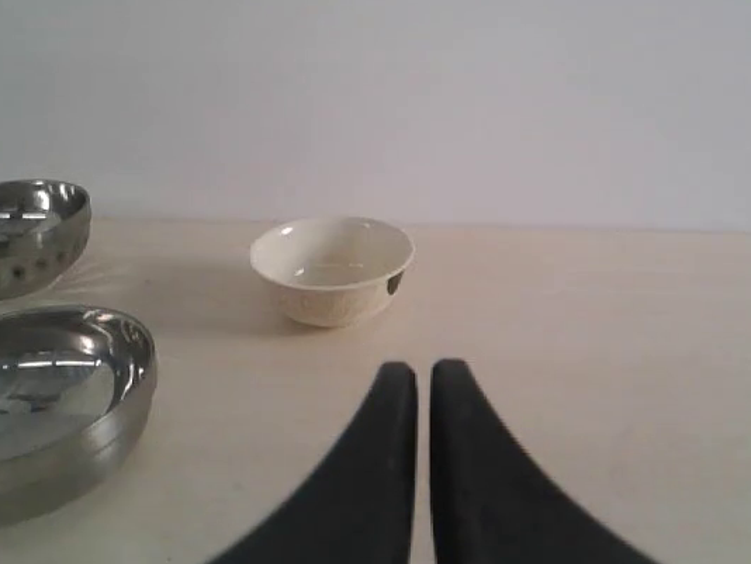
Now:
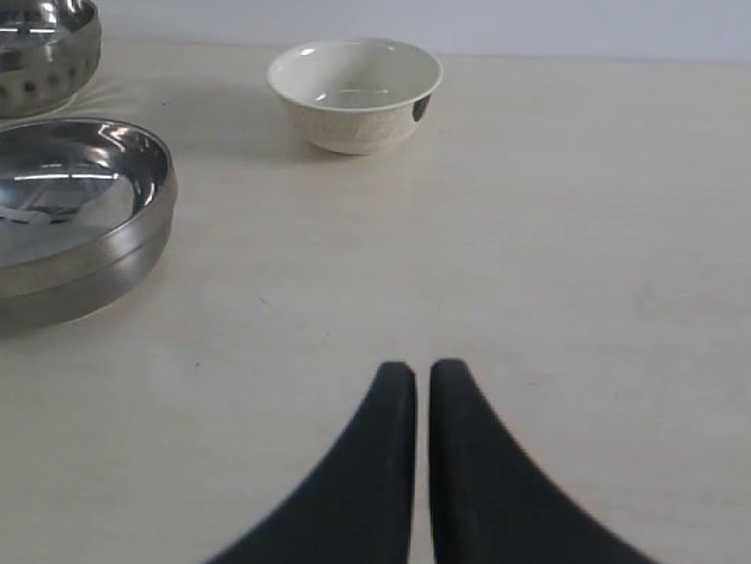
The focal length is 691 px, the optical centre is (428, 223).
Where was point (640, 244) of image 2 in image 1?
[609, 412]
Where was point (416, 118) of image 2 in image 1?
[391, 292]
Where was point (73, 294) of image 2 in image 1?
[50, 489]
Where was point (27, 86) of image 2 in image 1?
[16, 271]
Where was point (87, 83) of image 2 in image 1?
[74, 264]
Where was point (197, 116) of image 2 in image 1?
[179, 293]
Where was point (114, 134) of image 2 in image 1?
[99, 320]
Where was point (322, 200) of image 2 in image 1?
[299, 376]
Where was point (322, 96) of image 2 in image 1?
[301, 271]
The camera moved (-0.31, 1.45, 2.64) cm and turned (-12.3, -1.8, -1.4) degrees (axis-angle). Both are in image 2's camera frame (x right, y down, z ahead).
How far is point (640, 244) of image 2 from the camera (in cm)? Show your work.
In image 1: (609, 412)
Lens distortion: small
Corrected for the turn = (609, 412) rotated by (12.3, 1.8, 1.4) degrees = (623, 265)
Disparity in y = 265 - 244 = 21 px
Pixels from centre = 265 - 223 = 42 px
Depth = (focal length * move down - pixels from centre * move ahead) / disparity = (691 * 1.45 - 42 * 2.64) / 21 = (1001.95 - 110.88) / 21 = 891.07 / 21 = 42.4 cm
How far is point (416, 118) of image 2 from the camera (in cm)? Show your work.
In image 1: (391, 292)
Lens distortion: small
Corrected for the turn = (391, 292) rotated by (12.3, 1.8, 1.4) degrees = (413, 142)
Disparity in y = 142 - 118 = 24 px
Pixels from centre = 142 - 223 = -81 px
Depth = (focal length * move down - pixels from centre * move ahead) / disparity = (691 * 1.45 - (-81) * 2.64) / 24 = (1001.95 - (-213.84)) / 24 = 1215.79 / 24 = 50.7 cm
